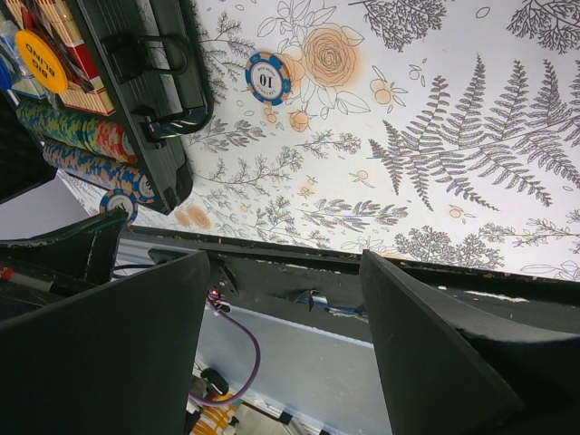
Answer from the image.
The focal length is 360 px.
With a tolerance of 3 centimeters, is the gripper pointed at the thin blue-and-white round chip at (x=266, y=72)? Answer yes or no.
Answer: Yes
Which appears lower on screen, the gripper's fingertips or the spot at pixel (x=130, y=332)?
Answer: The spot at pixel (x=130, y=332)
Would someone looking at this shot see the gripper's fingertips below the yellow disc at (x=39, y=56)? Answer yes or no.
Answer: Yes
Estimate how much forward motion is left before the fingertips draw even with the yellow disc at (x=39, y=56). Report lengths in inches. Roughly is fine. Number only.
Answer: 8
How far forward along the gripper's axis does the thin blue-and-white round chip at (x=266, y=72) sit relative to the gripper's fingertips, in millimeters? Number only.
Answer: 170
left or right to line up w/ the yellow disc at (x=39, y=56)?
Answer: left
